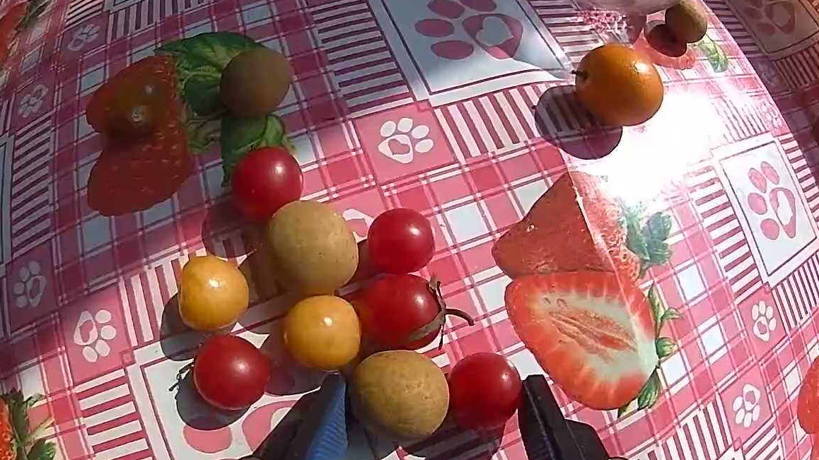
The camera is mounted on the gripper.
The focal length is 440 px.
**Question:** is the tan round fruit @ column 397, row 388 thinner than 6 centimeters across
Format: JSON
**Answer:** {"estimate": true}

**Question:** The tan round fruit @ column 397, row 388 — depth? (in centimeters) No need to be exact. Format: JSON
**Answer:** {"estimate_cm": 11}

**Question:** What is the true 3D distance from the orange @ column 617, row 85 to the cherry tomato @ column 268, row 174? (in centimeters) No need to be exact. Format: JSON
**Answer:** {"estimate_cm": 12}

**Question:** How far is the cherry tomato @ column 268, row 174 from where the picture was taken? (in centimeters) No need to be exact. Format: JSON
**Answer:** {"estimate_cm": 12}

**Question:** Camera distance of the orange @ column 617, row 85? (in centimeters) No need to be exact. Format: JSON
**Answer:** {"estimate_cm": 14}

